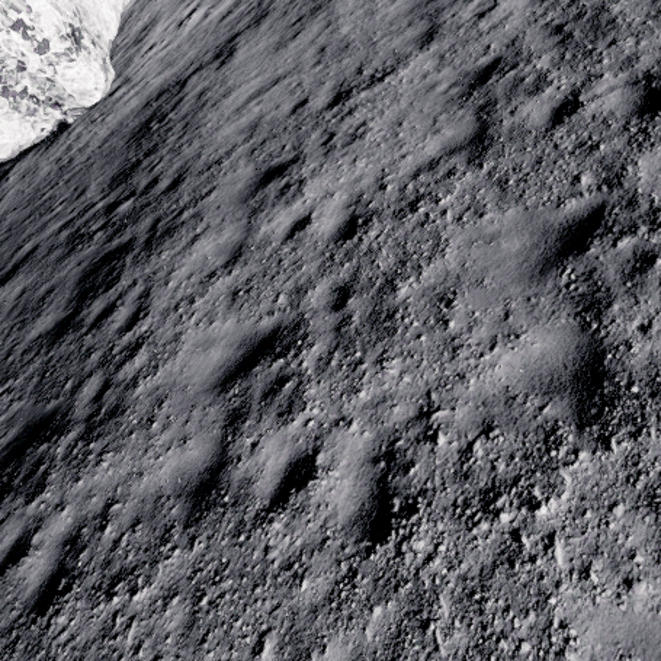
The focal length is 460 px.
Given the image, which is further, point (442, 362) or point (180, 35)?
point (180, 35)

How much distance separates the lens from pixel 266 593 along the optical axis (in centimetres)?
426

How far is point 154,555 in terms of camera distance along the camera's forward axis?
5.11 m

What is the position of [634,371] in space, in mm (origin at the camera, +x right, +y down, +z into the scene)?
(2603, 349, 3806)

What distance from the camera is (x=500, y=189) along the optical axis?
229 inches

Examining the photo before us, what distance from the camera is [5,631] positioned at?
5527 mm

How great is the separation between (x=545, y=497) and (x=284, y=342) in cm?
359

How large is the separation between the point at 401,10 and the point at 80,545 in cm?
1179

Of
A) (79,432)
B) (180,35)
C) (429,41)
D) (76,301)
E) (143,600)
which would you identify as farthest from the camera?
(180,35)

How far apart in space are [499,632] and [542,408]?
1.78 metres

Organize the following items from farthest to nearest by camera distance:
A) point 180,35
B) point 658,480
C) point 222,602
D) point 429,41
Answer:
point 180,35, point 429,41, point 222,602, point 658,480

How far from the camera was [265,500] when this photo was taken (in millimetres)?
4835

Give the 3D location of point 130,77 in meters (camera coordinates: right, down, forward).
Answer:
(-7.67, -9.76, 18.58)

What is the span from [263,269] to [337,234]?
1284 mm

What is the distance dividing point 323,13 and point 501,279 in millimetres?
11248

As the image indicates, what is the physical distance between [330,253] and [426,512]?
3900mm

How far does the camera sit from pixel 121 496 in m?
5.88

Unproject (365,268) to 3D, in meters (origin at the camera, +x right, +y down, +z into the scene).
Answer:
(0.48, -0.83, 6.16)

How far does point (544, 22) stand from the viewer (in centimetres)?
760

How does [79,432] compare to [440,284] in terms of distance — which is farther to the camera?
[79,432]

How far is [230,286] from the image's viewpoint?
739cm

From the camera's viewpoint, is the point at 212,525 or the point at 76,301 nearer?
the point at 212,525

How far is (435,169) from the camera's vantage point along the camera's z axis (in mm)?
6681
